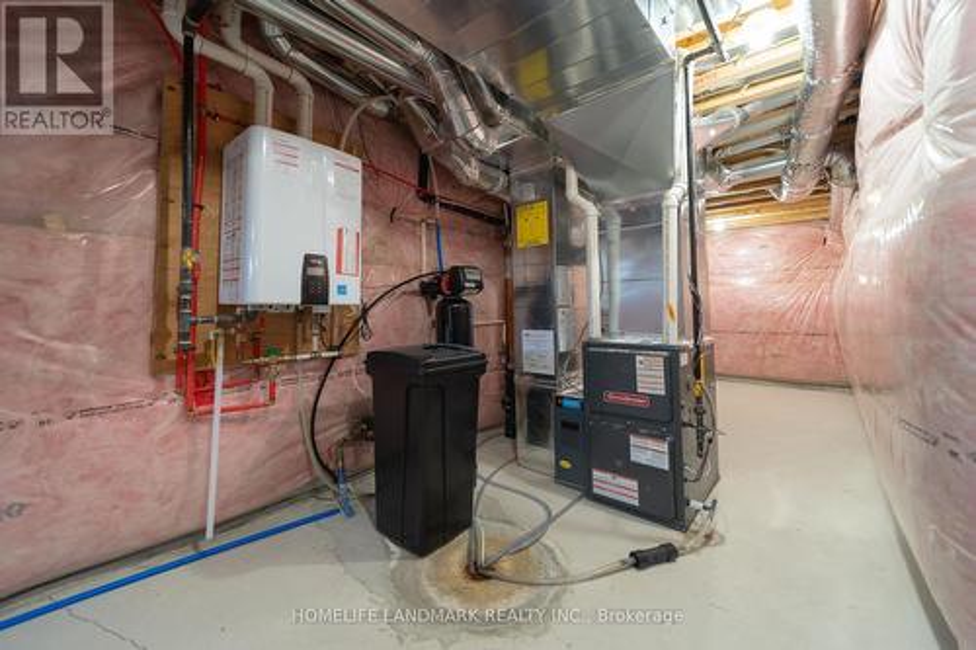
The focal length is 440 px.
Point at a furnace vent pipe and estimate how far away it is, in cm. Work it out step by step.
Pixel: (588, 248)
Endpoints: (570, 164), (600, 334)
Span in pixels = sqrt((600 - 570)^2 + (334 - 164)^2) = 173 px
True span ≈ 85.9 cm
Depth = focal length * true span / span in pixels = 440 * 85.9 / 173 = 218.5 cm
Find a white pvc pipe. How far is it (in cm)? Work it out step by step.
Pixel: (215, 432)
Endpoints: (209, 539), (219, 330)
Span in pixels = sqrt((219 - 209)^2 + (539 - 330)^2) = 209 px
True span ≈ 82.7 cm
Depth = focal length * true span / span in pixels = 440 * 82.7 / 209 = 174.1 cm
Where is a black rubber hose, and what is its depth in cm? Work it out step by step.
Pixel: (334, 360)
Endpoints: (309, 447), (420, 274)
Span in pixels = sqrt((420 - 309)^2 + (447 - 274)^2) = 206 px
True span ≈ 108.9 cm
Depth = focal length * true span / span in pixels = 440 * 108.9 / 206 = 232.6 cm
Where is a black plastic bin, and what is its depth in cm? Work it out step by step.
Pixel: (424, 442)
Endpoints: (422, 555), (428, 346)
Span in pixels = sqrt((428 - 422)^2 + (555 - 346)^2) = 209 px
True span ≈ 83.0 cm
Depth = focal length * true span / span in pixels = 440 * 83.0 / 209 = 174.7 cm
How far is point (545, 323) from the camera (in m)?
2.49
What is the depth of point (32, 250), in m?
1.46
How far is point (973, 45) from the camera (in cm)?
99.0
